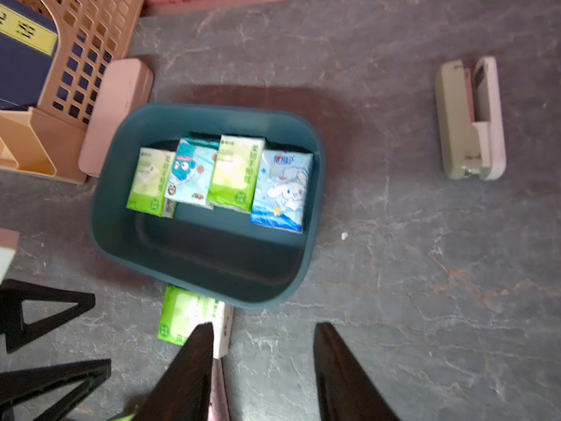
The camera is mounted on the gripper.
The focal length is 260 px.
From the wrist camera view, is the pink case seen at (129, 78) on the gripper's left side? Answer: Yes.
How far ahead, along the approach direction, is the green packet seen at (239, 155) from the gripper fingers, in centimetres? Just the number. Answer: 20.6
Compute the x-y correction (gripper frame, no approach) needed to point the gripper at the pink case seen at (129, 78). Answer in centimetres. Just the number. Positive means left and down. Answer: [+18.6, -5.1]
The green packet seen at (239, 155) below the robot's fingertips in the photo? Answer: No.
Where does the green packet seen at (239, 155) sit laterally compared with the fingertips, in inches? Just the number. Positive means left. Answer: +0.9
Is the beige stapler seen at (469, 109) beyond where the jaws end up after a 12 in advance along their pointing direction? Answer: No.
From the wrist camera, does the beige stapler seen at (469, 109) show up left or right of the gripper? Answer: right
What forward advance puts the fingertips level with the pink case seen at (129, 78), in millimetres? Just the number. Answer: 332
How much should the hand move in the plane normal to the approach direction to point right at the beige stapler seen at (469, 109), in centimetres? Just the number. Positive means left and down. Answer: [-18.1, -4.3]
